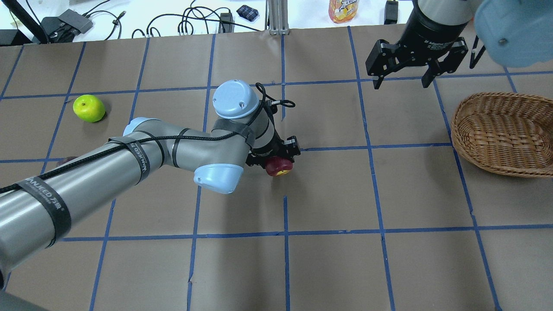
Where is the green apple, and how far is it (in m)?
(88, 108), 0.905 m
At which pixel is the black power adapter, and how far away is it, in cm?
(391, 14), 113.0 cm
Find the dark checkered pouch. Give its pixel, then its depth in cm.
(250, 14), 120.4 cm
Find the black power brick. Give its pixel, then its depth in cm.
(225, 17), 120.9 cm
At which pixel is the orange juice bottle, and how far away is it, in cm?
(340, 11), 114.0 cm
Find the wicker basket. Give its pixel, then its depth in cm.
(507, 132), 84.9 cm
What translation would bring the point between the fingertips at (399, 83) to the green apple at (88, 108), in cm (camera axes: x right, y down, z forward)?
-79.8, -0.6, 33.6
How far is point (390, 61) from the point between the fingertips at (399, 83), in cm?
7.6
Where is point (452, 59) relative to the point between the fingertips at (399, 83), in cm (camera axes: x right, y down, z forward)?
5.8, -2.3, -7.0
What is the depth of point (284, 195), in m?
0.829
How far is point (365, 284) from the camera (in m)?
0.726
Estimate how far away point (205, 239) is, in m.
0.793
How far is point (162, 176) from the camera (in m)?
0.870
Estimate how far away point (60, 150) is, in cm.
93.1
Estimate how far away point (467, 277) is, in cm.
72.1
